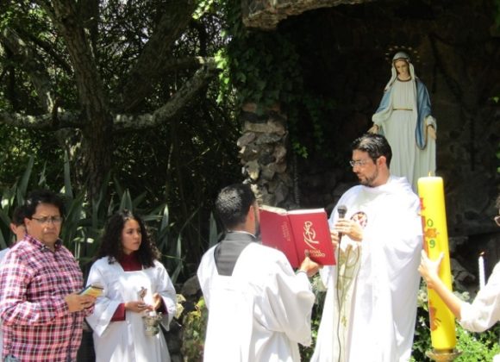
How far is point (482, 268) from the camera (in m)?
5.664
